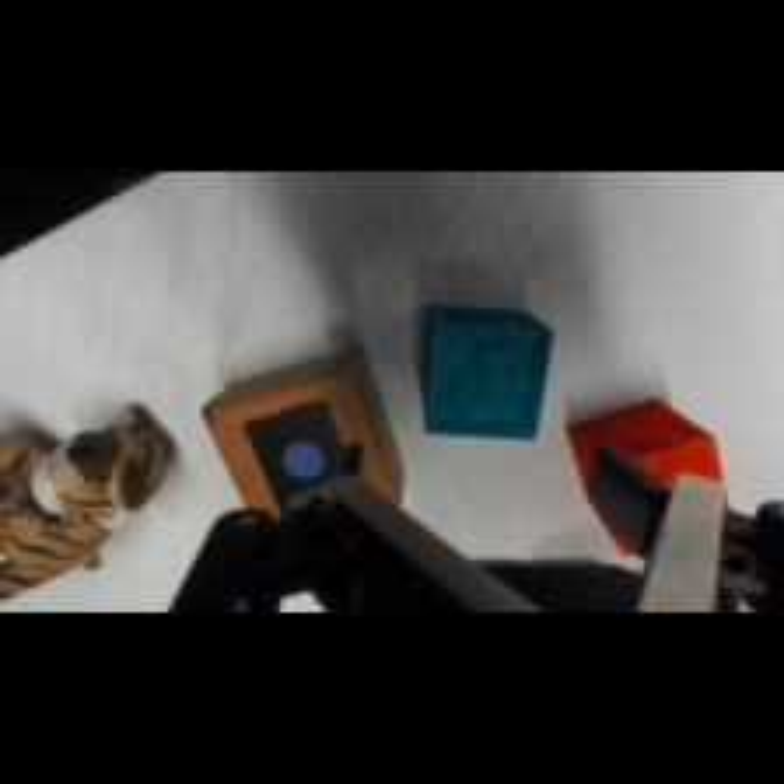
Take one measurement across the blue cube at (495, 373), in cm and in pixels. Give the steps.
True size ≈ 5.6 cm
Edge pixels: (422, 369), (544, 376)
Size in the image = √((544 - 422)² + (376 - 369)²) = 122 px
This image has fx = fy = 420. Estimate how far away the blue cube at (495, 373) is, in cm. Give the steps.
Depth = focal length × true size / size in the image = 420 × 5.6 / 122 = 19.3 cm
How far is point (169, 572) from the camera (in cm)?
30.6
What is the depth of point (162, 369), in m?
0.254
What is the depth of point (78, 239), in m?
0.233
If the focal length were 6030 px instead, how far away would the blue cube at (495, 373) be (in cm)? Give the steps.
Depth = focal length × true size / size in the image = 6030 × 5.6 / 122 = 276.8 cm
